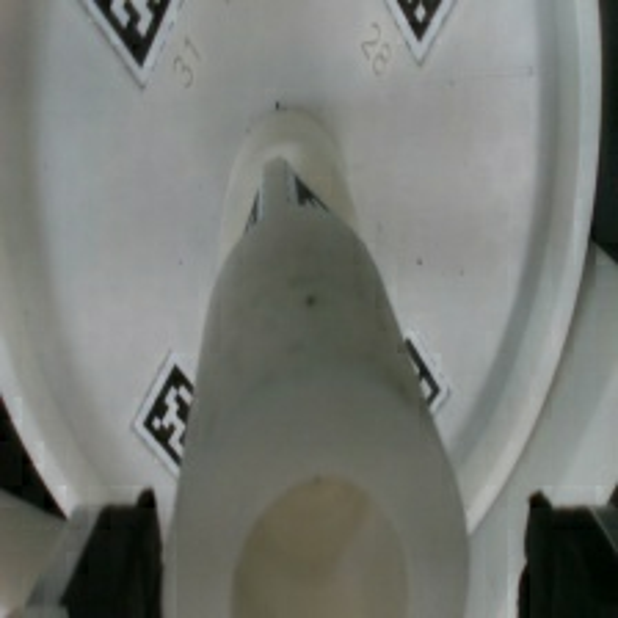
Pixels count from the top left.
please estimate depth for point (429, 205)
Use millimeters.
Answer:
Depth: 158 mm.
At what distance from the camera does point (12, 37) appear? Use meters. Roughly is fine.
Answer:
0.13 m, roughly.
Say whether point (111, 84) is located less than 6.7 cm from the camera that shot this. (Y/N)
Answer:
N
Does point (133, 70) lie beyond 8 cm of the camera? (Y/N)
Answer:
Y
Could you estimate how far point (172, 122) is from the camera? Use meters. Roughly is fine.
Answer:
About 0.14 m from the camera.
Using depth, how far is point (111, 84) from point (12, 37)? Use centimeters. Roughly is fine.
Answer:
It comes to 3 cm.
